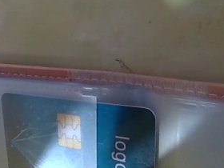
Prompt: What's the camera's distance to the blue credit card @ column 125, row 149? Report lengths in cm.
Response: I'd estimate 9.4 centimetres.

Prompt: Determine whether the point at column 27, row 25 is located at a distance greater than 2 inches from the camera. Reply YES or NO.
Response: YES

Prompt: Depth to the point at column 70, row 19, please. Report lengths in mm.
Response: Estimated at 101 millimetres.

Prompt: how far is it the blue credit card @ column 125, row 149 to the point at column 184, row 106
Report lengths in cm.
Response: Roughly 2.2 centimetres.

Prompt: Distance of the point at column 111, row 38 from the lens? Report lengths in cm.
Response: It's roughly 9.6 centimetres from the lens.

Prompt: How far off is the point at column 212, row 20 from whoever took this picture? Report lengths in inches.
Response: About 3.3 inches.

